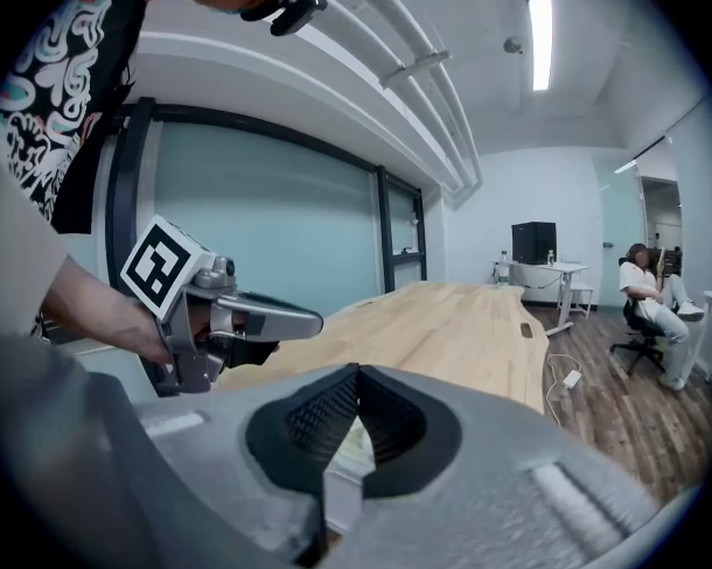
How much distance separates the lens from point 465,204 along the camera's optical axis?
2583mm

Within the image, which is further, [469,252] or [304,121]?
[469,252]

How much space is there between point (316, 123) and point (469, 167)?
2.87m

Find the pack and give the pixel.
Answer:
(350, 448)

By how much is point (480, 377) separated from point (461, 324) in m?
0.27

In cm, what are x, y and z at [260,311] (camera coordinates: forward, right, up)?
(14.1, -8.2, -2.4)

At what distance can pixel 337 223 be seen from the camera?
123.8 centimetres

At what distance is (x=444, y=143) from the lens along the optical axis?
1325mm

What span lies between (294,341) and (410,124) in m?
1.69

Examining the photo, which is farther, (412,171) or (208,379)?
(412,171)

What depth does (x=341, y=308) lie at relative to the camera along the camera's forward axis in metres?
1.32

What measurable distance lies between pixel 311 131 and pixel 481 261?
9.702 feet

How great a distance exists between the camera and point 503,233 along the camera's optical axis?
224.5cm

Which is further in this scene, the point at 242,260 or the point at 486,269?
the point at 486,269

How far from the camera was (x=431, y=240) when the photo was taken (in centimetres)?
218.0

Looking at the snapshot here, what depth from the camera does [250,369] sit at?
0.39 meters

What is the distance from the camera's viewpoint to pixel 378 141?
3.398ft

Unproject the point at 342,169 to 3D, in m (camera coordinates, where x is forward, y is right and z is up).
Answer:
(1.224, -0.106, 0.897)
